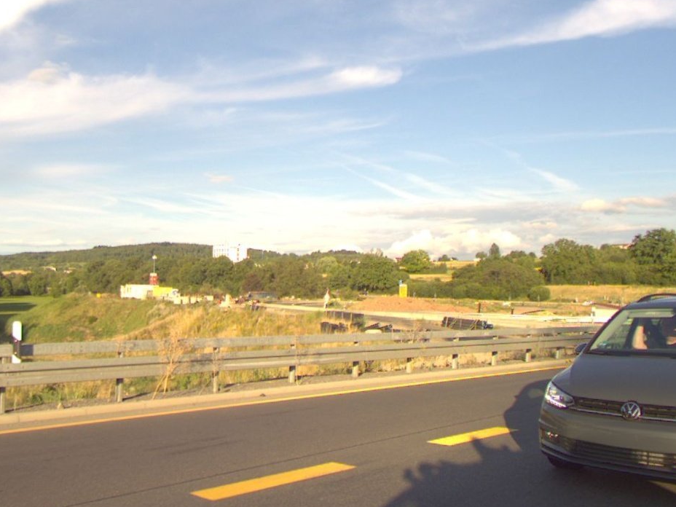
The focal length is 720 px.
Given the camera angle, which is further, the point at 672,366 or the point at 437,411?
the point at 437,411

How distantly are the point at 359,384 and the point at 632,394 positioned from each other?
7.70 meters

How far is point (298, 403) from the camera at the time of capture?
1091cm

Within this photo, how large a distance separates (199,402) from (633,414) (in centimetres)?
626

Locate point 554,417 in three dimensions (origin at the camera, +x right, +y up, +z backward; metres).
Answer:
(1.86, -1.38, -6.77)

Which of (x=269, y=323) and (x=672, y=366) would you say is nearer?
(x=672, y=366)

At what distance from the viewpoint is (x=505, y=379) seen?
15406mm

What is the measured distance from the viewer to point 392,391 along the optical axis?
12855 millimetres

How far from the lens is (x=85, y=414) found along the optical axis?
9101 mm

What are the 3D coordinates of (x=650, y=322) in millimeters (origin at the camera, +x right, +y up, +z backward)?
(3210, -705, -8373)

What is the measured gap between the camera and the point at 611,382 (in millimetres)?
6486

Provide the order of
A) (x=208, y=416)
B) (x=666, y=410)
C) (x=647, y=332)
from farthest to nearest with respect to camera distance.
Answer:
1. (x=208, y=416)
2. (x=647, y=332)
3. (x=666, y=410)

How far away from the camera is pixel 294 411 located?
1000cm

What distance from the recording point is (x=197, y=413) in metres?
9.67

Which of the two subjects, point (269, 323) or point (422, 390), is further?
point (269, 323)

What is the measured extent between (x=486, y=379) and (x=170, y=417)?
8.12 m

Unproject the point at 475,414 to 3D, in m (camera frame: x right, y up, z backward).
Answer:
(1.83, -2.12, -10.36)

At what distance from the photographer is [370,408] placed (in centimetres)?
1079

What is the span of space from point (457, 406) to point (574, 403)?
4.54 m

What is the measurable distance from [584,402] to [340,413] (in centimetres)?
415

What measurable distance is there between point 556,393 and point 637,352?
744 millimetres

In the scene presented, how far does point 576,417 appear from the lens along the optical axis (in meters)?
6.53

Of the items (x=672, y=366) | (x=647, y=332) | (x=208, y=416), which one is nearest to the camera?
(x=672, y=366)
